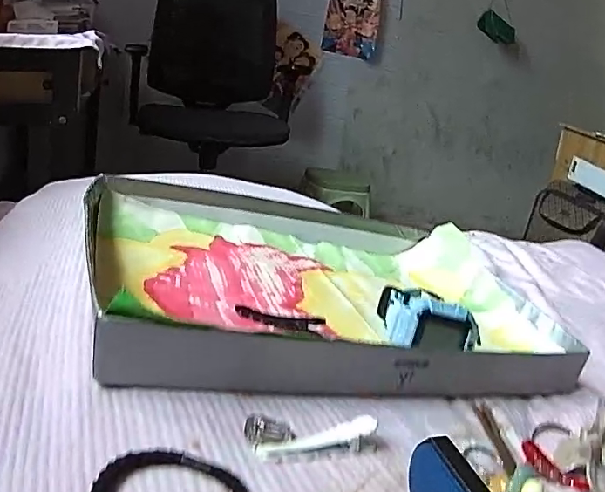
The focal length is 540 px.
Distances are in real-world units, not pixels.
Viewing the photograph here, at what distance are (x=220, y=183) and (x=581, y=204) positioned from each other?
143.8 cm

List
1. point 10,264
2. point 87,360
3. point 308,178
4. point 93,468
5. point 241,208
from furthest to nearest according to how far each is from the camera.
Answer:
1. point 308,178
2. point 241,208
3. point 10,264
4. point 87,360
5. point 93,468

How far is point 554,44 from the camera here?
100.63 inches

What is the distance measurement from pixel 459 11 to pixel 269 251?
237.4 centimetres

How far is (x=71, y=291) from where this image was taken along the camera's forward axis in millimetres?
322

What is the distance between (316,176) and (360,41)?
0.734 m

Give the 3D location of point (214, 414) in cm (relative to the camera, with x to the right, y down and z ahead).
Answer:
(-3.9, 7.6, 23.1)

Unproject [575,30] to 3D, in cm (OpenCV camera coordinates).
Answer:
(157.8, -120.8, 257.0)

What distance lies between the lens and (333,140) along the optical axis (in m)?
2.414

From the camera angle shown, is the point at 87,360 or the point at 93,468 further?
the point at 87,360

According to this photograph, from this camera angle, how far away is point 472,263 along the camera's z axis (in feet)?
1.672

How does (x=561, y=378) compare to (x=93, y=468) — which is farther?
(x=561, y=378)

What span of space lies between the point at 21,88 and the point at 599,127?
119.91 inches

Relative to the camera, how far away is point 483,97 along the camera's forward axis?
8.384 ft

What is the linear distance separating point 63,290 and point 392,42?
230.4cm

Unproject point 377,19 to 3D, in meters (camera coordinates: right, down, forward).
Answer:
(0.372, -1.020, 2.275)

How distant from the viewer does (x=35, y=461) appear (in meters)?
0.177

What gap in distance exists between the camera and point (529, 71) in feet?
8.440

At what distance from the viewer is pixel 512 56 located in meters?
2.517

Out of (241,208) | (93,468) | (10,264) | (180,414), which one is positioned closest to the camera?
(93,468)

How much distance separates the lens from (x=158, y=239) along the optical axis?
1.336 ft

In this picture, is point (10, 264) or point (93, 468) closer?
point (93, 468)

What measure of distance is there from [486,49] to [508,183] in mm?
729
